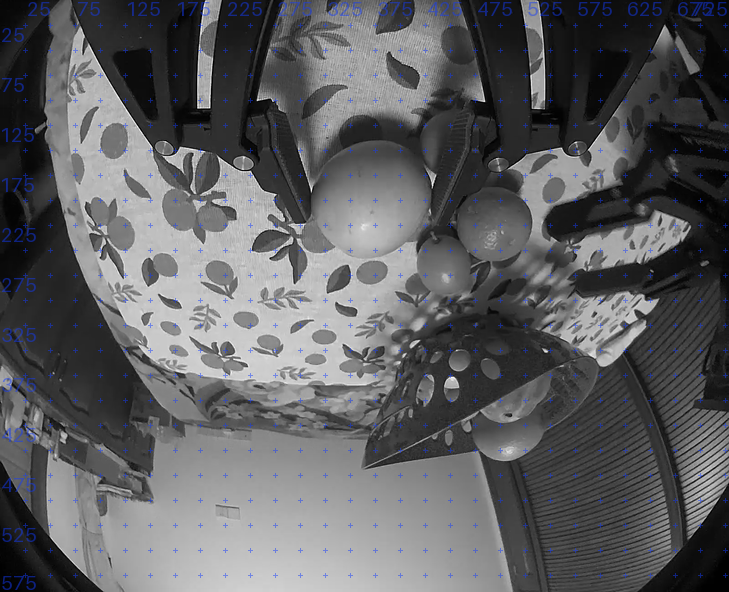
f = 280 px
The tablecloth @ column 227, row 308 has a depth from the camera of 192 mm.
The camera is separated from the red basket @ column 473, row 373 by 161 mm.
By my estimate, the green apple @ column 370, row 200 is 100 mm from the camera.
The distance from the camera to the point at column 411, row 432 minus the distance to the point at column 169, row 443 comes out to -1135 mm.
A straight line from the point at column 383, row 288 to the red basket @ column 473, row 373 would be 86 mm long.
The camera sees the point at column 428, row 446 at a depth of 305 mm.
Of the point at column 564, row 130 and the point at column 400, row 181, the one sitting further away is the point at column 400, row 181.
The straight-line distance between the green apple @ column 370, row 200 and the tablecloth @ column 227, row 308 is 150 mm.
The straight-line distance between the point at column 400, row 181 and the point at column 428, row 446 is 316 mm.
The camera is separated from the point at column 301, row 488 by 1542 mm.
